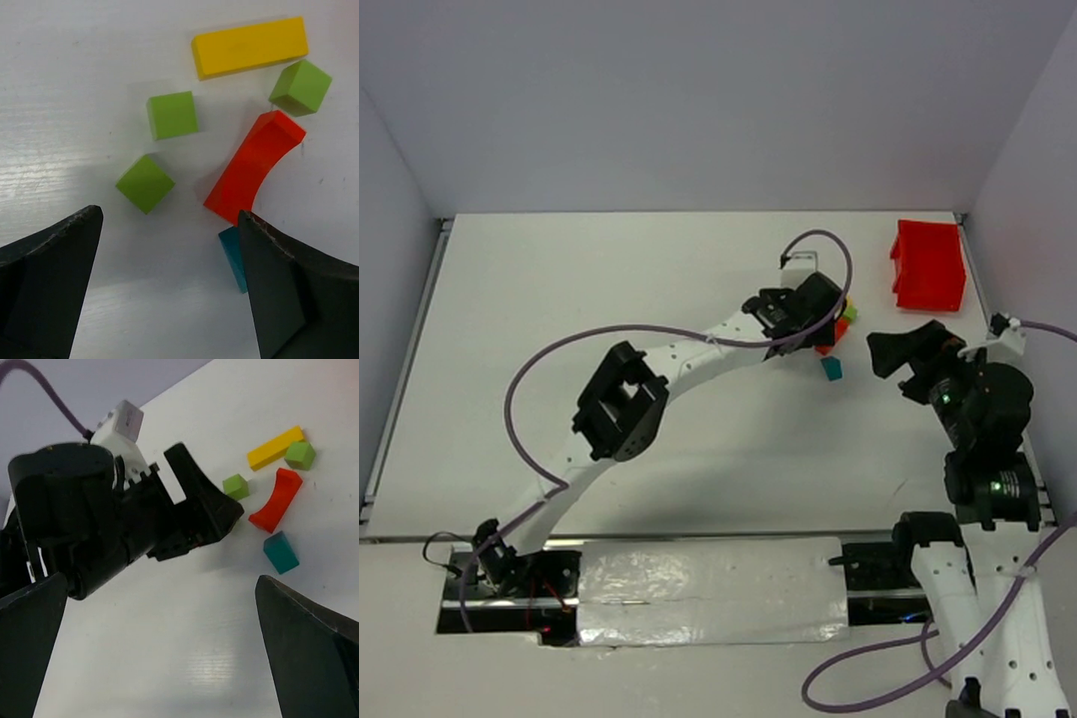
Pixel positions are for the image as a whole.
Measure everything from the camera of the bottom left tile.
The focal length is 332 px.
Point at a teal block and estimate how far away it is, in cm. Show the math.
Pixel: (281, 552)
Endpoints: (271, 537), (289, 570)
Span in the image = sqrt((289 - 271)**2 + (570 - 537)**2) = 38 px
Real span ~ 4.3 cm
Distance = focal length * real span / span in the image = 332 * 4.3 / 38 = 37.6 cm
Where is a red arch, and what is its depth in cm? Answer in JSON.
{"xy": [276, 500], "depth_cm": 39.8}
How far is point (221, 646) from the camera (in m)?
0.391
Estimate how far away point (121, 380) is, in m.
0.642
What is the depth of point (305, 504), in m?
0.384
